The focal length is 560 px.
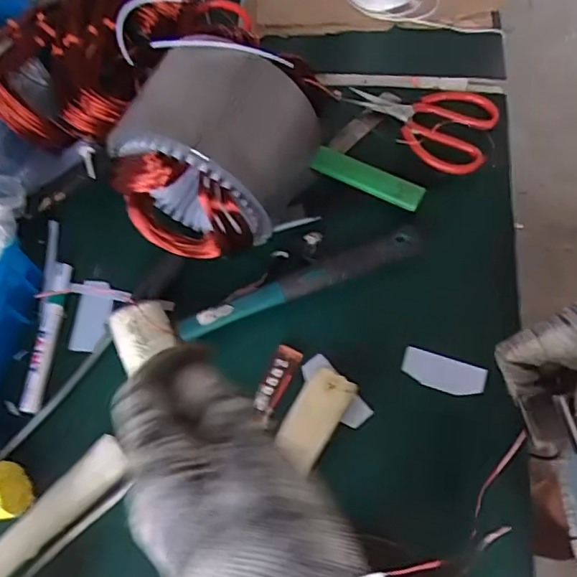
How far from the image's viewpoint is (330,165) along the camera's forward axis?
56.5cm

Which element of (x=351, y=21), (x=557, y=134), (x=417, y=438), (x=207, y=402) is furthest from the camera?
(x=557, y=134)

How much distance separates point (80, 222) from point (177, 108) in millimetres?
201

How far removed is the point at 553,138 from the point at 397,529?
4.555 feet

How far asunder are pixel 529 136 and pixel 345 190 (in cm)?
116.3

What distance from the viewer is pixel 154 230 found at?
0.517m

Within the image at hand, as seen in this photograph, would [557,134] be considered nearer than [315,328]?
No

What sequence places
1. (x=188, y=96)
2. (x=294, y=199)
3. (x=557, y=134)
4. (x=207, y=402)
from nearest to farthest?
1. (x=207, y=402)
2. (x=188, y=96)
3. (x=294, y=199)
4. (x=557, y=134)

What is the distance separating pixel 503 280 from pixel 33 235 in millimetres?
454

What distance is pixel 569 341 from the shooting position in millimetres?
319

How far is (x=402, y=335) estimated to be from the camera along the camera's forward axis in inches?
19.92

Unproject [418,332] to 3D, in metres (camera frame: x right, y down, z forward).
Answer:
(0.118, 0.040, 0.506)

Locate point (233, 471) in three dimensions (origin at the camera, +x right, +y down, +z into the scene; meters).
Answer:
(-0.018, 0.058, 0.178)

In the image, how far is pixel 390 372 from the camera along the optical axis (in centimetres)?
49.7

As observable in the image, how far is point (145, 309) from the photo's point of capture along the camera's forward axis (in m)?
0.472

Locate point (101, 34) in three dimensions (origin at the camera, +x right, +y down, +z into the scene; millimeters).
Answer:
(-184, -250, 551)

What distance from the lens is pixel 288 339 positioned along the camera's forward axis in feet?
1.651

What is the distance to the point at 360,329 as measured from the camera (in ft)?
1.670

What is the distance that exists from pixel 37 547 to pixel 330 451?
0.809ft

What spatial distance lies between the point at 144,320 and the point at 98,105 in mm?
211

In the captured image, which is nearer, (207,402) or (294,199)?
(207,402)

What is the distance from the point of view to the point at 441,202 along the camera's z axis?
549mm

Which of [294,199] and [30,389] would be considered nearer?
[30,389]
